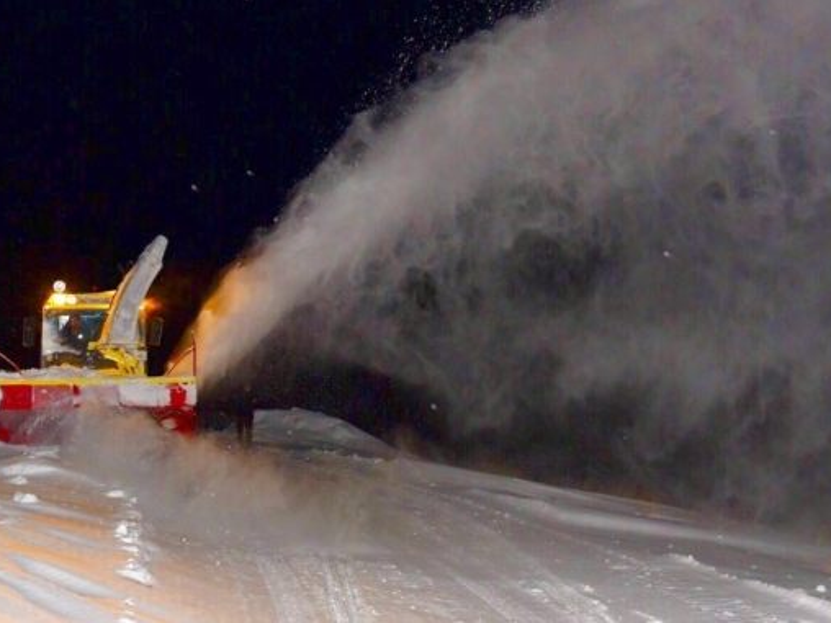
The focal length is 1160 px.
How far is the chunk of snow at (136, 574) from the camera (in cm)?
764.5
